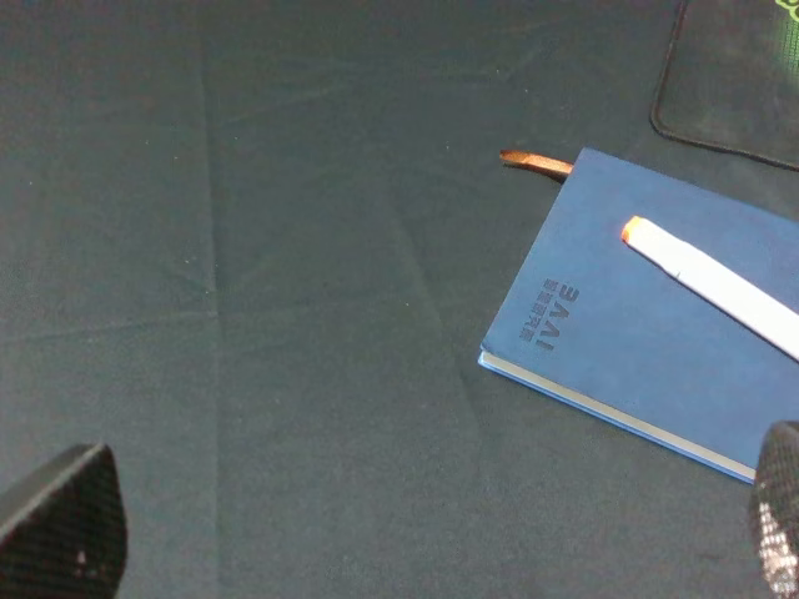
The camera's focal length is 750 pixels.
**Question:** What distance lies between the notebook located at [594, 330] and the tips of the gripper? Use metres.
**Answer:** 0.274 metres

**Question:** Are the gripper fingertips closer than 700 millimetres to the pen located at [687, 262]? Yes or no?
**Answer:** Yes

